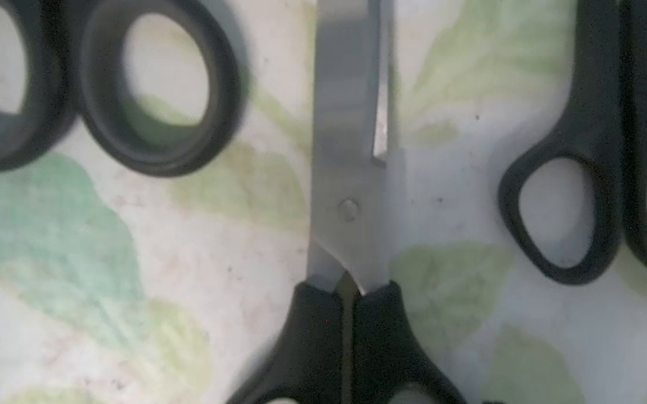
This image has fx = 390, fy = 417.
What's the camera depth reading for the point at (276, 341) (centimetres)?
9.4 centimeters.
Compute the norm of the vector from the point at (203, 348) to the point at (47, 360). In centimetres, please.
3.5 centimeters.
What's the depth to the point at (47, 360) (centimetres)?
10.3 centimeters.
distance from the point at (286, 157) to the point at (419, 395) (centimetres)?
6.2 centimeters.
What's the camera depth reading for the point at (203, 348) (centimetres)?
9.9 centimeters.
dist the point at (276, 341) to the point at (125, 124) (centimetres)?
5.5 centimeters.
